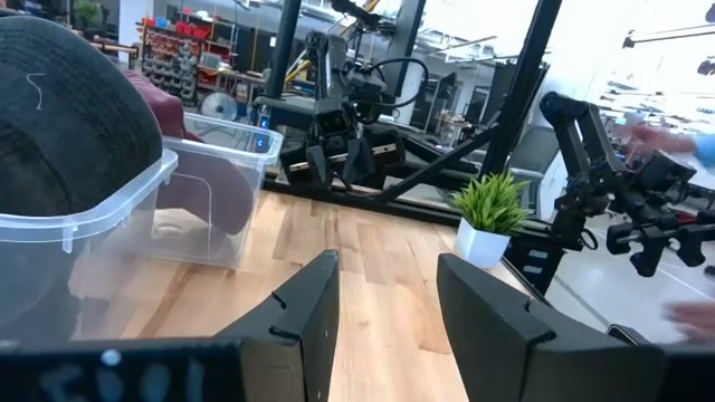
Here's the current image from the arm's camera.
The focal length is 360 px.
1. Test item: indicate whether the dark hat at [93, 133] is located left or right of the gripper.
left
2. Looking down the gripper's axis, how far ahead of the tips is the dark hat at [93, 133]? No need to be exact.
about 13cm
